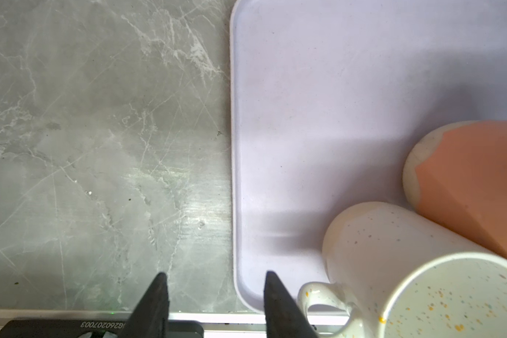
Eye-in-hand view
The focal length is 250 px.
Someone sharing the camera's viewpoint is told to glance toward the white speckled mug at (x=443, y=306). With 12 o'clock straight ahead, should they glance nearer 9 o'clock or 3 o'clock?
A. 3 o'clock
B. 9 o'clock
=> A. 3 o'clock
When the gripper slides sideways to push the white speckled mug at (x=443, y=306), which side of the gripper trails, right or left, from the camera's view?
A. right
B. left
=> B. left
